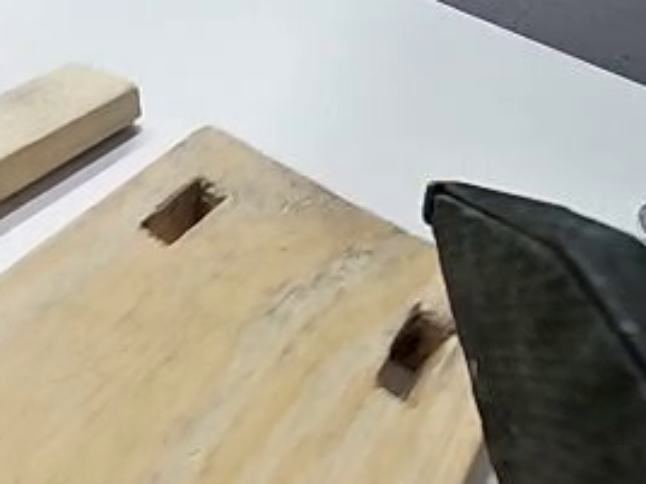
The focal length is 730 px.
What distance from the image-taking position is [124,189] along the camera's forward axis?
9.74 inches

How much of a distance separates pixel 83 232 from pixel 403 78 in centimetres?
22.9

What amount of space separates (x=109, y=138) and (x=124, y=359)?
0.441ft

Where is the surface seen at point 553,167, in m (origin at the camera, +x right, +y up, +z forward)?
(0.109, 0.037, 0.374)

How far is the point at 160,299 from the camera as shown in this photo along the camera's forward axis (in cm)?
21.7

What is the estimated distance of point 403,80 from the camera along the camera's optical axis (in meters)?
0.40

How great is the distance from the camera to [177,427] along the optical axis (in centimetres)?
19.1

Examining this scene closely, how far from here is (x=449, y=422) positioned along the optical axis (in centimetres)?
21.7

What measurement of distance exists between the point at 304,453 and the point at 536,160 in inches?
8.95

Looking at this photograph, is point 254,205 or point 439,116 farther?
point 439,116

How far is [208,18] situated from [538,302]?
35.7 cm

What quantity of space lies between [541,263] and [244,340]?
0.15m

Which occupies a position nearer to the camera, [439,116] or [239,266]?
[239,266]

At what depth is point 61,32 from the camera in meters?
0.35

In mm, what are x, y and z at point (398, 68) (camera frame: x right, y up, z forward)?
(42, 96, 408)

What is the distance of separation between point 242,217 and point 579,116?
0.24 meters

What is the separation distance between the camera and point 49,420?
0.18 m

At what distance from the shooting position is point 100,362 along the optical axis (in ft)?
0.65

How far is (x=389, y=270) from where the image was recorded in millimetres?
254

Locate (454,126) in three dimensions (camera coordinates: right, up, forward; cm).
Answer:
(6.5, 5.9, 37.8)

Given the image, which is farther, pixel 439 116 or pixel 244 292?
pixel 439 116
